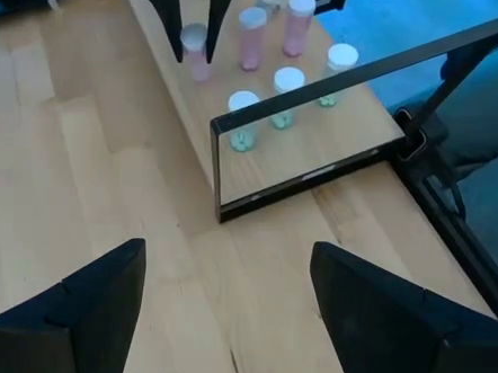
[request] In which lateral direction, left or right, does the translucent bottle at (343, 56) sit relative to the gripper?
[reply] Right
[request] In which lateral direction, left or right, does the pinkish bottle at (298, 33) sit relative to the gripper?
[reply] Right
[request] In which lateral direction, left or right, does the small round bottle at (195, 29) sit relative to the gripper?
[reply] Left
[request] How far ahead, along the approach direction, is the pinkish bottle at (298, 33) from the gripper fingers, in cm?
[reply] Around 32.2 centimeters
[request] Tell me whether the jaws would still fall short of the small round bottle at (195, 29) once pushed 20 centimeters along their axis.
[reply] Yes
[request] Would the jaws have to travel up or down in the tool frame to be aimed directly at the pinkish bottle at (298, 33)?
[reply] Up
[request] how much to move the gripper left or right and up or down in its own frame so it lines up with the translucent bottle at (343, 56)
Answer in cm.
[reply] 12.0 centimeters right, 6.1 centimeters up
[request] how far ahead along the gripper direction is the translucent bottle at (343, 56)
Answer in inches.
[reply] Around 9.9 inches
